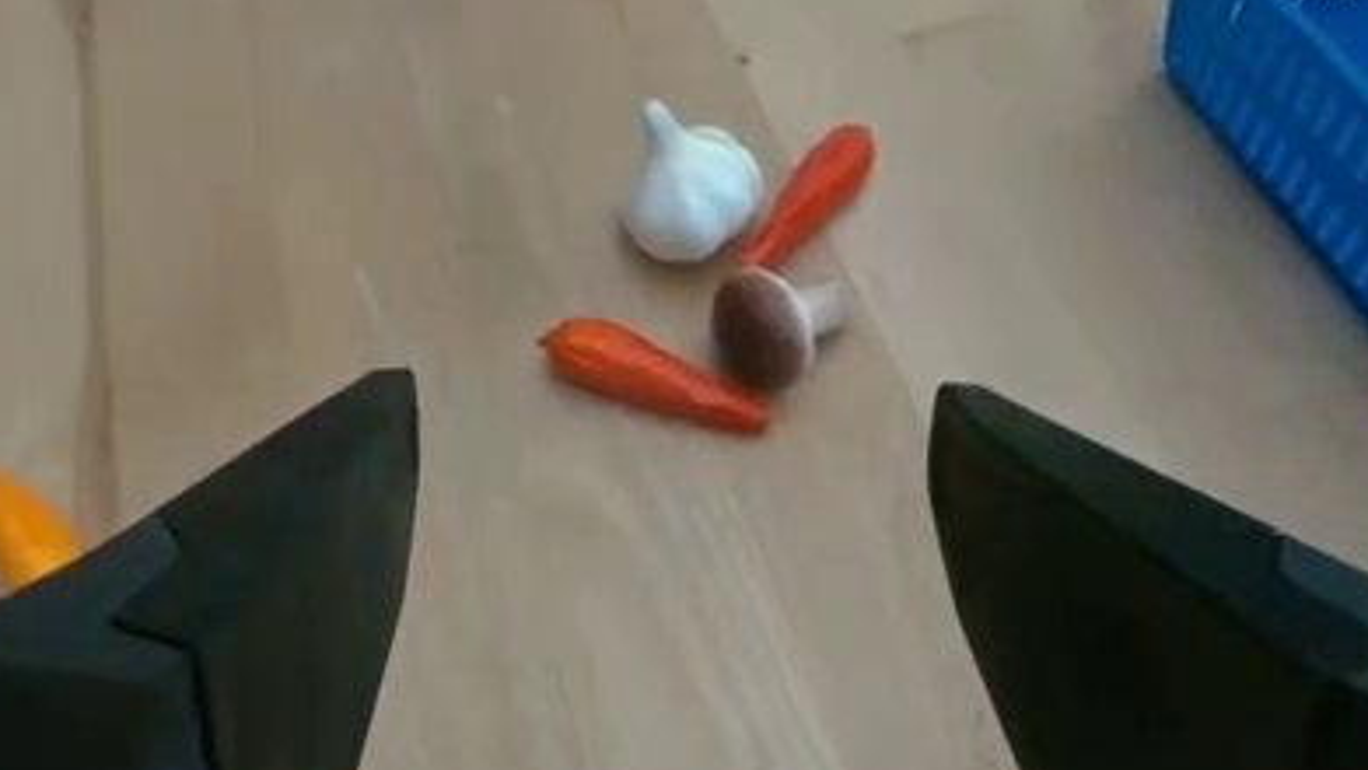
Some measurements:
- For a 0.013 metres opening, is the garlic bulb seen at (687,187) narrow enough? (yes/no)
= no
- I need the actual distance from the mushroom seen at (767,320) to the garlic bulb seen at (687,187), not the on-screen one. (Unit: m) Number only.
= 0.040
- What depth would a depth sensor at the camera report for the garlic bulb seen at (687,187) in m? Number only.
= 0.278
